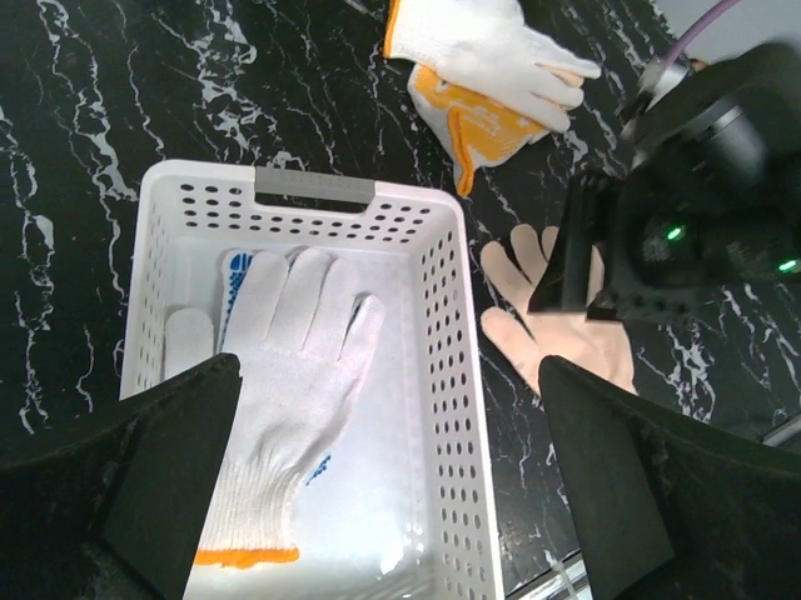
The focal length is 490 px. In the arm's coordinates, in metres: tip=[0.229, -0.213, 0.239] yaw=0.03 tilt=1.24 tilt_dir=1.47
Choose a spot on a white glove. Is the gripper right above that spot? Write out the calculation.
White glove: pixel (298, 346)
Where the gripper would land: (287, 430)
Gap right in the image ≈ 0.004 m
Gap up in the image ≈ 0.059 m
Image right, in the arm's axes = (cos(yaw), sin(yaw)) = (cos(0.03), sin(0.03)) = (1.000, 0.030)
Image up, in the arm's axes = (-sin(yaw), cos(yaw)) = (-0.030, 1.000)
Move = gap right * image right + gap up * image up = 0.004 * (1.000, 0.030) + 0.059 * (-0.030, 1.000) = (0.002, 0.059) m
New position = tip + move = (0.229, -0.213) + (0.002, 0.059) = (0.231, -0.154) m
Distance to move = sqrt(0.002^2 + 0.059^2) = 0.059 m
Lined up (within 0.02 m)? 0.059 >= 0.02, so no
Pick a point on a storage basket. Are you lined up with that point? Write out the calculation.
Storage basket: pixel (396, 521)
Where the gripper would land: (287, 430)
Gap right in the image ≈ 0.085 m
Gap up in the image ≈ -0.062 m
Image right, in the arm's axes = (cos(yaw), sin(yaw)) = (cos(0.03), sin(0.03)) = (1.000, 0.030)
Image up, in the arm's axes = (-sin(yaw), cos(yaw)) = (-0.030, 1.000)
Move = gap right * image right + gap up * image up = 0.085 * (1.000, 0.030) + (-0.062) * (-0.030, 1.000) = (0.087, -0.059) m
New position = tip + move = (0.229, -0.213) + (0.087, -0.059) = (0.316, -0.272) m
Distance to move = sqrt(0.087^2 + (-0.059)^2) = 0.105 m
Lined up (within 0.02 m)? 0.105 >= 0.02, so no
